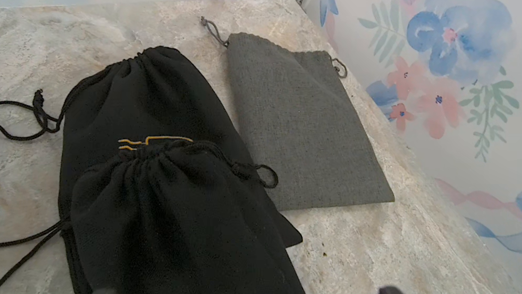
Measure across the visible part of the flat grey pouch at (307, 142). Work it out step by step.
Actual span ≈ 23.6 cm
Opposite edges: (261, 37), (335, 206)
Span in pixels = √((335 − 261)² + (206 − 37)²) = 184 px
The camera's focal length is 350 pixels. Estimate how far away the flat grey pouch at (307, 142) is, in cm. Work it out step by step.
Distance from the camera = focal length × actual span ÷ span in pixels = 350 × 23.6 ÷ 184 = 44.9 cm
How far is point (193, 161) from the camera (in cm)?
25.4
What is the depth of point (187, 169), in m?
0.252
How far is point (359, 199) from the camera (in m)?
0.433
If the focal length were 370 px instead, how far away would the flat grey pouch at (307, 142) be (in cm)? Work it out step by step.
Distance from the camera = focal length × actual span ÷ span in pixels = 370 × 23.6 ÷ 184 = 47.5 cm
